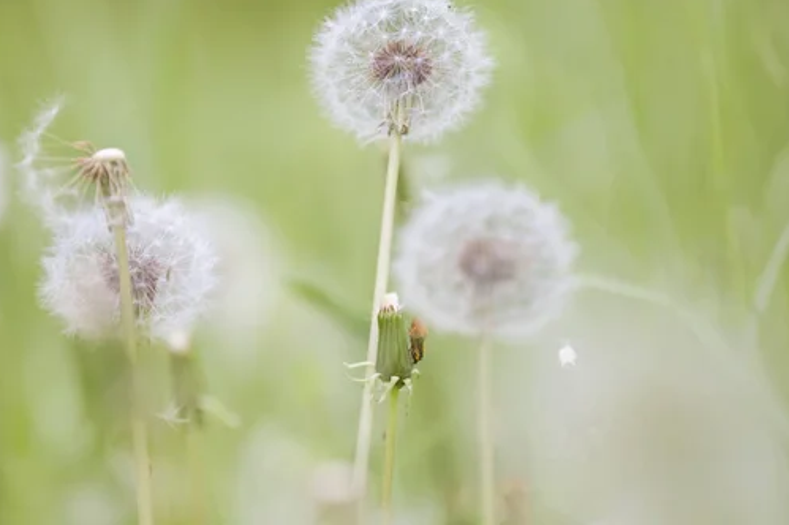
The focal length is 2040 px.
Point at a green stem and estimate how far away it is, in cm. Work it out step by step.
Pixel: (375, 305)
Edges: (359, 514), (397, 132)
Size in pixels = √((397 − 359)² + (514 − 132)²) = 384 px
True size ≈ 9.1 cm
Depth = focal length × true size / size in pixels = 2040 × 9.1 / 384 = 48.3 cm
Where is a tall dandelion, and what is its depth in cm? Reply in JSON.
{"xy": [396, 105], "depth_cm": 51.3}
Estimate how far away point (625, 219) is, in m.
0.683
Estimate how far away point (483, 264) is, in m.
0.520
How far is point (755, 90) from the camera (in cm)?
68.8
